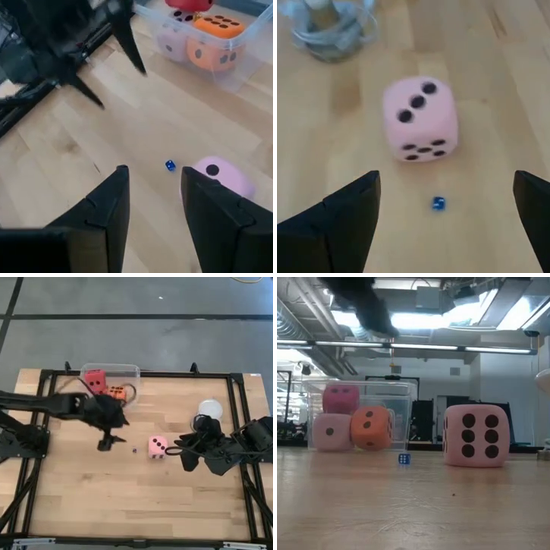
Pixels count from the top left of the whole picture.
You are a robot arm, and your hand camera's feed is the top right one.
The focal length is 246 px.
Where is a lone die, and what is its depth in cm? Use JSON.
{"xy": [419, 120], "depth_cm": 26.8}
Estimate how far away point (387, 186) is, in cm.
31.8
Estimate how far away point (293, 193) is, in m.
0.317
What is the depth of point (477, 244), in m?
0.285
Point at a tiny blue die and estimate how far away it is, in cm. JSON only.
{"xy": [438, 204], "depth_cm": 30.1}
